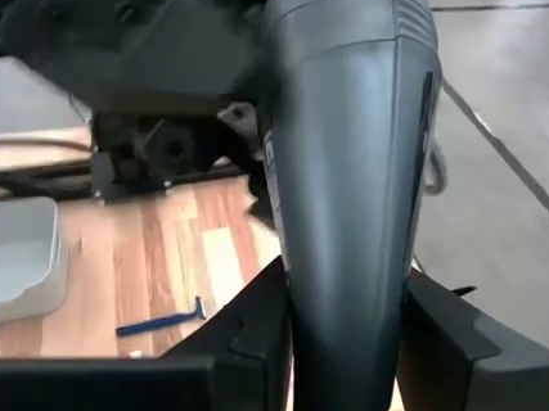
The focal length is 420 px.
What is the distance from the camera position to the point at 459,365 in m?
0.06

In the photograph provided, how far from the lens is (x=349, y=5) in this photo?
0.07 m

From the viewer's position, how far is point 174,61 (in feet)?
0.33

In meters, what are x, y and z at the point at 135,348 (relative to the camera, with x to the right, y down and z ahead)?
(-0.176, 0.183, 0.541)

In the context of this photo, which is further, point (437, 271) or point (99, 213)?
point (437, 271)

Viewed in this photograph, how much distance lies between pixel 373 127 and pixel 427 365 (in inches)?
1.70

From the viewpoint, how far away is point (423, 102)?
0.249 ft

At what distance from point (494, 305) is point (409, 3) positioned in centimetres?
182.7

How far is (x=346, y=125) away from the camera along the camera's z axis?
0.242ft

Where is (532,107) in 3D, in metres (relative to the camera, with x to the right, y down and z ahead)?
(1.677, -0.638, 2.584)

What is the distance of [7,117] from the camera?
205.0cm

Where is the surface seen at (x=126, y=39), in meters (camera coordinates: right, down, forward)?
(-0.036, -0.041, 0.103)

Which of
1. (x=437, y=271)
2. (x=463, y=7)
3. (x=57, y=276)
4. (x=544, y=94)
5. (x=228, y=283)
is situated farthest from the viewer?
(x=463, y=7)

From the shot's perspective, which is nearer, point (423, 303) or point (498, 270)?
point (423, 303)

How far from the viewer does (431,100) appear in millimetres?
78

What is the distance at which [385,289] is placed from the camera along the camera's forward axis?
0.245 feet

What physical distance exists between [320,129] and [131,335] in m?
0.55

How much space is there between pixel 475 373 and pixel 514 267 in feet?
6.54

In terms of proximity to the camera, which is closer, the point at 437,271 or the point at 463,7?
the point at 437,271

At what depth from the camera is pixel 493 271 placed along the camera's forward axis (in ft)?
5.68

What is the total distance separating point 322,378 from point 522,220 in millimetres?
2206

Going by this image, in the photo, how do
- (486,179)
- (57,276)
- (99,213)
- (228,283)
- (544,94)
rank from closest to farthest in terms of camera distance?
1. (57,276)
2. (228,283)
3. (99,213)
4. (486,179)
5. (544,94)

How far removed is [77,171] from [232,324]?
726 mm
